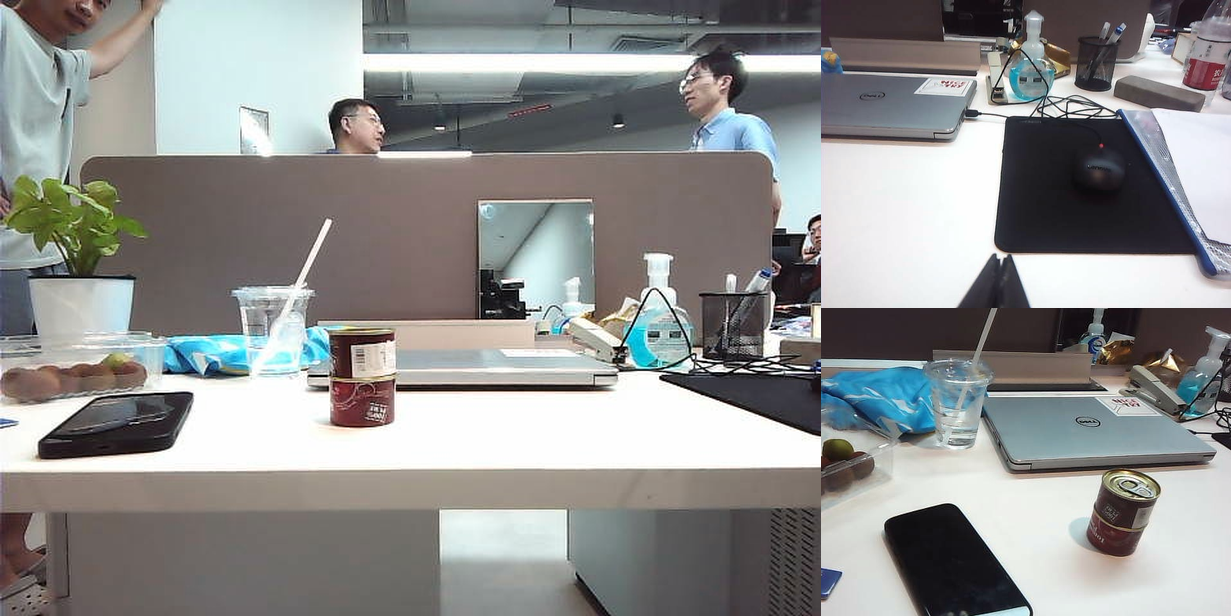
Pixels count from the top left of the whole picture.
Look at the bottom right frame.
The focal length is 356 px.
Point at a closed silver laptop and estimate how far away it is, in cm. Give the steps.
Location: (1097, 429)
Edges: (990, 432), (1191, 434)
Span in pixels = sqrt((1191 - 990)^2 + (434 - 432)^2) = 201 px
Actual span: about 32.4 cm
Distance = focal length * actual span / span in pixels = 356 * 32.4 / 201 = 57.4 cm
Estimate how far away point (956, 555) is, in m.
0.331
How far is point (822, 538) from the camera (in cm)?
35.0
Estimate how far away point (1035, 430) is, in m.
0.544
